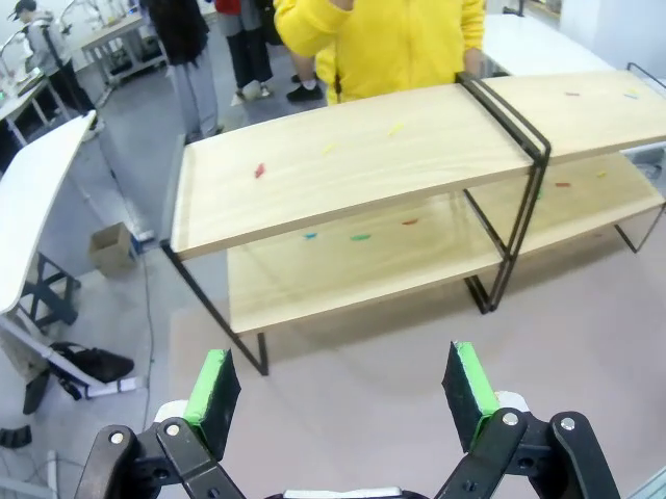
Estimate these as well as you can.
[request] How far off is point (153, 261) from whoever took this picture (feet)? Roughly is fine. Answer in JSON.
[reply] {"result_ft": 6}
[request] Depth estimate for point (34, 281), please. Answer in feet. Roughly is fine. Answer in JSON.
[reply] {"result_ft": 5}
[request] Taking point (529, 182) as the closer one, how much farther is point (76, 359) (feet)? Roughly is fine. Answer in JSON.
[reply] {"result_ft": 3}
